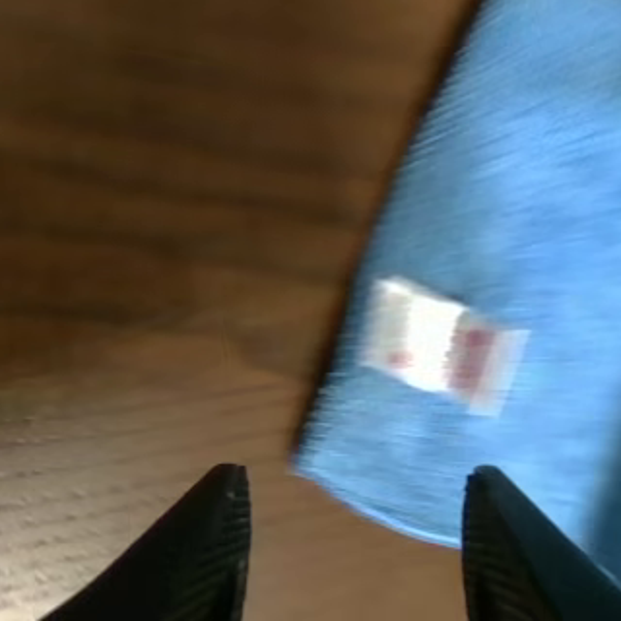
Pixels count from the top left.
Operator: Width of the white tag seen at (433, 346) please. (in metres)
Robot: About 0.023 metres.
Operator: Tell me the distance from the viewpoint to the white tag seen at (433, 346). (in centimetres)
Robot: About 15.5 centimetres.
